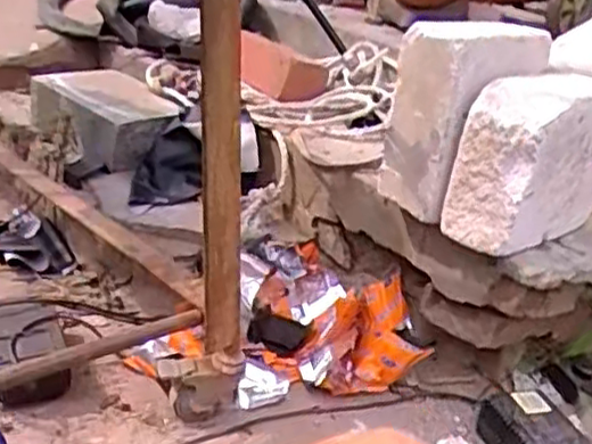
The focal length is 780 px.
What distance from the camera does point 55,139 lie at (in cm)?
124.3

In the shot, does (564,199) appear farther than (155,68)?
No

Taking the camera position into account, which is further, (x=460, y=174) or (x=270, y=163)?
(x=270, y=163)

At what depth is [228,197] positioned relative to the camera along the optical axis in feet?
3.099

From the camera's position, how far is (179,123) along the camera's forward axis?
4.362 feet

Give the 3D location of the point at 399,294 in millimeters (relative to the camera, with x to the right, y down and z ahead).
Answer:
(143, 100, 1084)

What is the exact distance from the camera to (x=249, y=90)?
126.6 cm

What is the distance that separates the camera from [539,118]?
0.886m

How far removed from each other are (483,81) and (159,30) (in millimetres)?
607

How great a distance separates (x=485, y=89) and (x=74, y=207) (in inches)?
23.79

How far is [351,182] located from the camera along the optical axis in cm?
112.1

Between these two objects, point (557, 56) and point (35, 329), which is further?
point (557, 56)

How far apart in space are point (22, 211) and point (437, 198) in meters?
0.726

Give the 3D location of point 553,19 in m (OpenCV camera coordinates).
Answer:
(0.542, -0.425, 1.659)

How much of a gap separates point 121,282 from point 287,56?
51.3 cm

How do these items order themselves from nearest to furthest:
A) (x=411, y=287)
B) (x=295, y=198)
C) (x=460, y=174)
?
(x=460, y=174) < (x=411, y=287) < (x=295, y=198)

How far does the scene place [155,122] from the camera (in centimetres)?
127.7

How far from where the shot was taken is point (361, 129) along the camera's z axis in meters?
1.331

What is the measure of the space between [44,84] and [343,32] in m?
0.582

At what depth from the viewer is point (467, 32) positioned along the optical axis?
37.87 inches

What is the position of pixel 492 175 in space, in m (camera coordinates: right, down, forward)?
(0.228, -0.054, 0.916)

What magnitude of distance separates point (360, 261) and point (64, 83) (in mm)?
568

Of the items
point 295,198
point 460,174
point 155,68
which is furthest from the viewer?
point 155,68
